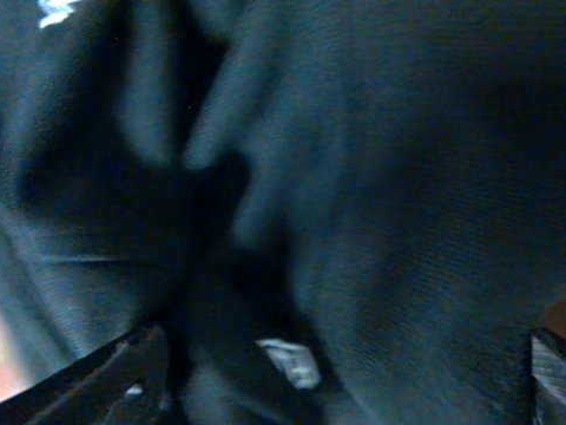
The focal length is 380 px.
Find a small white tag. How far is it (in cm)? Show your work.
Position in the image: (287, 359)
Opposite edges: (272, 337), (318, 384)
Apparent size = sqrt((318 - 272)^2 + (384 - 337)^2) = 66 px
True size ≈ 1.9 cm
Distance = focal length * true size / apparent size = 380 * 1.9 / 66 = 10.9 cm
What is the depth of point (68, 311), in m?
0.11
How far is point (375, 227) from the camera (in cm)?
9.3
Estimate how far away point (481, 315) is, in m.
0.09
